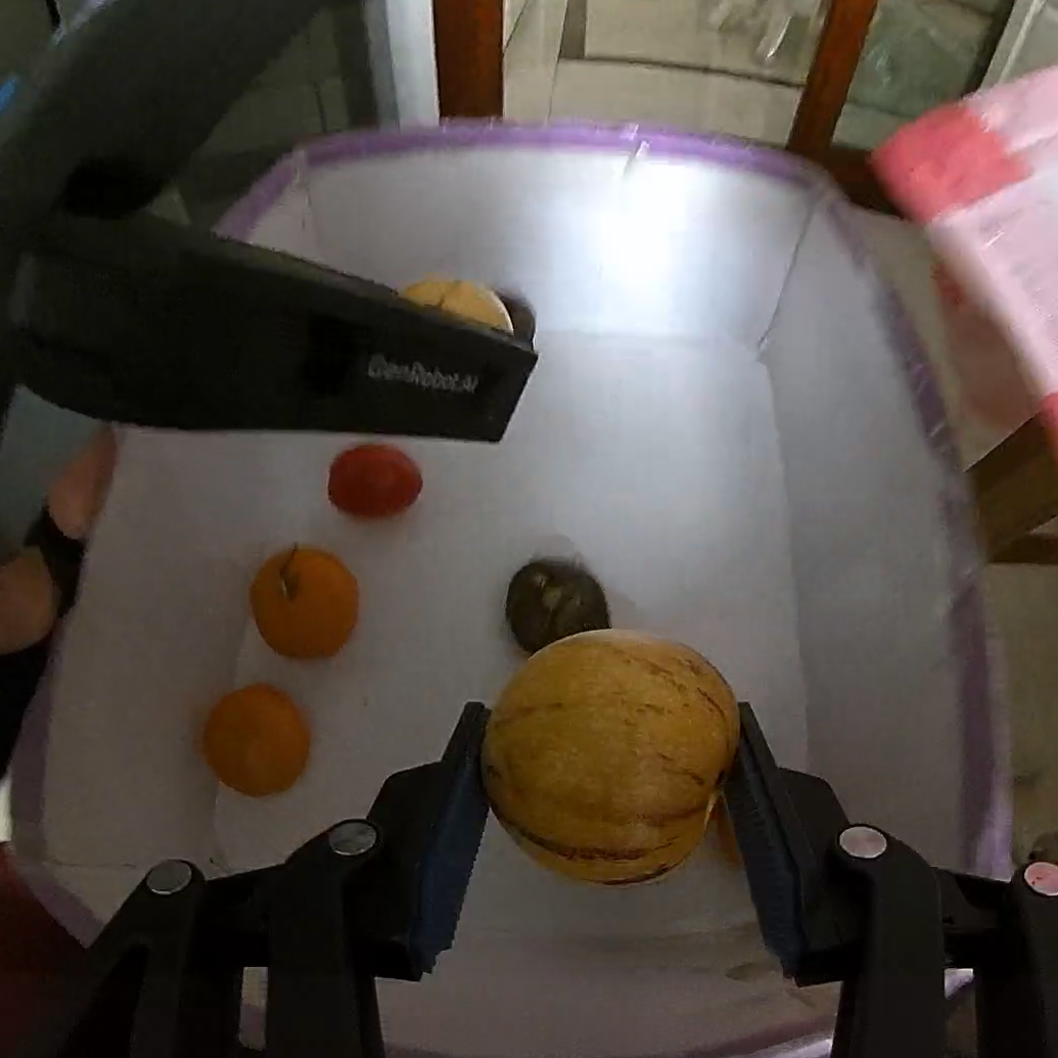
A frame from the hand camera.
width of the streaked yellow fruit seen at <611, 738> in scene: 4 centimetres
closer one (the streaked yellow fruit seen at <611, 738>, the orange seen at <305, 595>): The streaked yellow fruit
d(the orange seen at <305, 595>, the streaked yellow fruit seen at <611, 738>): 17 centimetres
